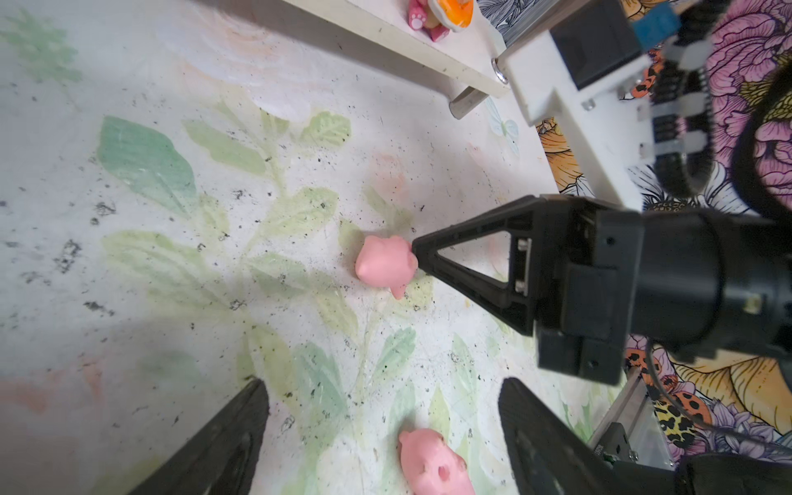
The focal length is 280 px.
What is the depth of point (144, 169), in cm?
13.4
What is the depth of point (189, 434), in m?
0.116
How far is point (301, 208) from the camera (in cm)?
18.1
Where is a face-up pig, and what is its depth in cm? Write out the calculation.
Position in the image: (386, 265)
Opposite edges: (361, 249), (414, 275)
Apparent span = √((414 - 361)² + (275 - 249)²) = 59 px
Physical span ≈ 3.9 cm
Distance from the camera = focal length · physical span / apparent span = 280 · 3.9 / 59 = 18.5 cm
